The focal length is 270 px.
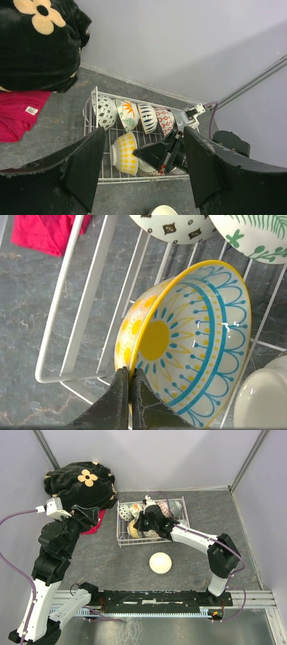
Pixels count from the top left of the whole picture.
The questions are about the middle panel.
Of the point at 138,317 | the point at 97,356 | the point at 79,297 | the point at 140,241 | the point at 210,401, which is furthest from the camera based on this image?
the point at 79,297

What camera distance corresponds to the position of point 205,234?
0.751ft

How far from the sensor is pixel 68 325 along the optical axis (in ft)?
1.291

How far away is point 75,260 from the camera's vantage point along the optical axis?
0.399 m

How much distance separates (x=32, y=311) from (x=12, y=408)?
0.169 meters

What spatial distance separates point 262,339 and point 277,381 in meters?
0.128

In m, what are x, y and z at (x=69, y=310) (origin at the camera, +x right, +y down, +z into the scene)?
(-0.108, -0.017, 0.396)

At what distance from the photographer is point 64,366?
24.0cm

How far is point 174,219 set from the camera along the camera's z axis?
20.7 centimetres

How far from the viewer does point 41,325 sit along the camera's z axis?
423 mm

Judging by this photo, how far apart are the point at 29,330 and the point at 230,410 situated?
1.085ft

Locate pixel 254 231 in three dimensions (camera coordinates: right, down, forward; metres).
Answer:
(0.067, -0.055, 0.172)

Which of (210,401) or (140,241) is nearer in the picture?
(210,401)

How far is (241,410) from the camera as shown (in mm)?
169

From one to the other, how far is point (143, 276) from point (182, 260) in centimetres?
5.2

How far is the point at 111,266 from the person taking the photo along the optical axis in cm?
36.4

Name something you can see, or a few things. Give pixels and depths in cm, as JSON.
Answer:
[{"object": "yellow sunburst bowl", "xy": [191, 347], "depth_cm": 21.9}]
